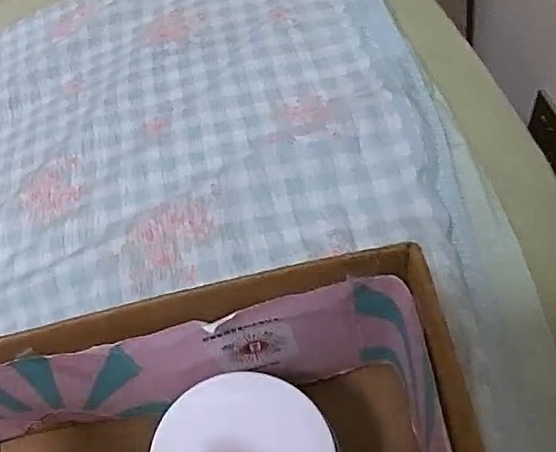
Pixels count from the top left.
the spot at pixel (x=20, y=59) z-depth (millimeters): 418
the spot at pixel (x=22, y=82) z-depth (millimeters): 398
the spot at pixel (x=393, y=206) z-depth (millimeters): 270
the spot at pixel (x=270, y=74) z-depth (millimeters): 336
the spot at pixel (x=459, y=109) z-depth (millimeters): 319
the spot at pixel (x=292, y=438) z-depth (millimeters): 168
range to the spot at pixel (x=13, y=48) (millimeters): 430
